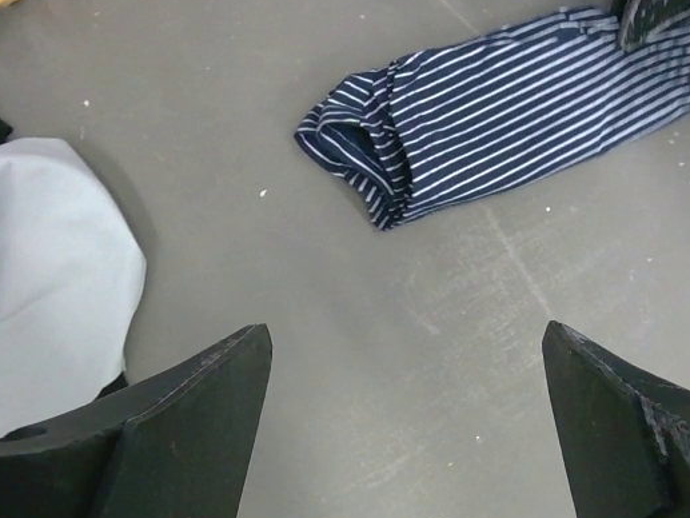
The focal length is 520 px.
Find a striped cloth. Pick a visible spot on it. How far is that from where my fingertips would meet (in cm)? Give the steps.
Where the fingertips would meet: pixel (403, 337), depth ~ 14.9 cm
Striped cloth: pixel (449, 126), depth ~ 29.4 cm
Ahead = object depth - fingertip depth = 29.4 - 14.9 = 14.5 cm
Right of the fingertips ~ 2.6 cm
Down from the fingertips ~ -10.1 cm
Distance = sqrt(ahead**2 + right**2 + down**2) = sqrt(14.5**2 + 2.6**2 + (-10.1)**2) = 17.9 cm
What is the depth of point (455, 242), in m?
0.307
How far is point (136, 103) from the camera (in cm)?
28.7
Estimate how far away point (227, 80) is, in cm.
29.5
